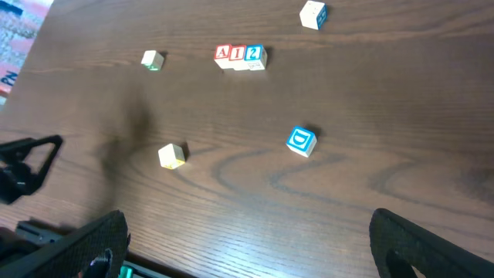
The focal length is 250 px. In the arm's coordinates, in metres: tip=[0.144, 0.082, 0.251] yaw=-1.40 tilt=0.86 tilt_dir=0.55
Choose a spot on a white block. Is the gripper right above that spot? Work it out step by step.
White block: pixel (256, 55)
Spot straight below the gripper: (324, 230)
Gap right in the image ≈ -0.077 m
Gap up in the image ≈ 0.270 m
Image right, in the arm's axes = (cos(yaw), sin(yaw)) = (cos(-1.40), sin(-1.40)) = (0.170, -0.985)
Image up, in the arm's axes = (-sin(yaw), cos(yaw)) = (0.985, 0.170)
Move = gap right × image right + gap up × image up = -0.077 × (0.170, -0.985) + 0.270 × (0.985, 0.170) = (0.253, 0.122) m
Goal = tip + move = (0.144, 0.082) + (0.253, 0.122) = (0.397, 0.204) m
Length of the move = √(0.253² + 0.122²) = 0.281 m
Lined up (within 0.02 m)? 0.281 ≥ 0.02, so no
